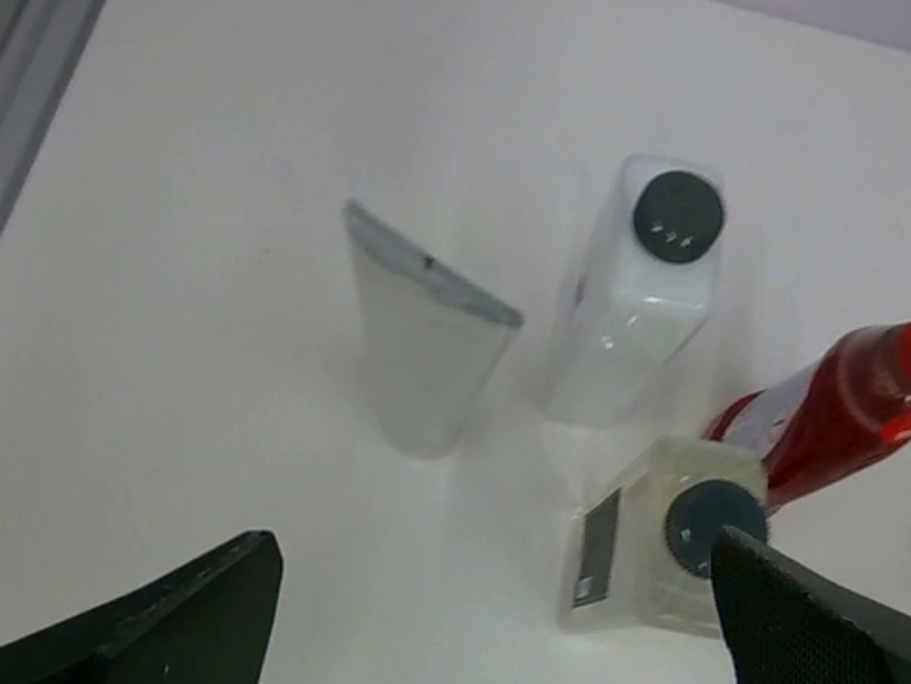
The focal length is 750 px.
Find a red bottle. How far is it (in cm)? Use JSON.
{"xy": [862, 402], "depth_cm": 29.9}
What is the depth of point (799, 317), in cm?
49.2
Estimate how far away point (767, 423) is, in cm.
36.8
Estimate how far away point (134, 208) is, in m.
0.466
